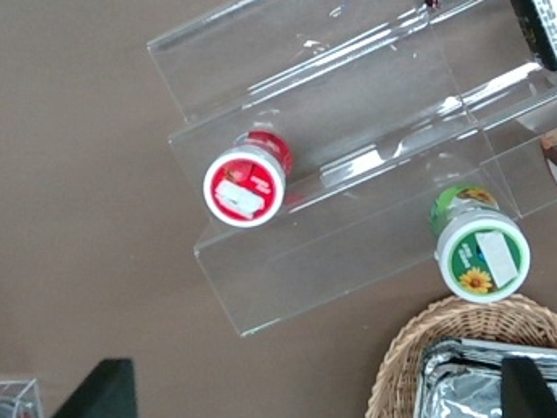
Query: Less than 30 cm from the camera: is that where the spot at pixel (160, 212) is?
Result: nope
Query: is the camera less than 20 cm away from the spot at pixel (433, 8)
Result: nope
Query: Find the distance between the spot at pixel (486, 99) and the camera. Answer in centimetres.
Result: approx. 54.2 cm
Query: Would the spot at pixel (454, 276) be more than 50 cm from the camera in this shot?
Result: nope
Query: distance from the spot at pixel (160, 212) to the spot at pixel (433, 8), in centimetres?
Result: approx. 30.9 cm
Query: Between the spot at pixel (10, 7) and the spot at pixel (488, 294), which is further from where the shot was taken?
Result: the spot at pixel (10, 7)
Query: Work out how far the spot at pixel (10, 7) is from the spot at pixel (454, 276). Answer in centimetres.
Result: approx. 44.3 cm
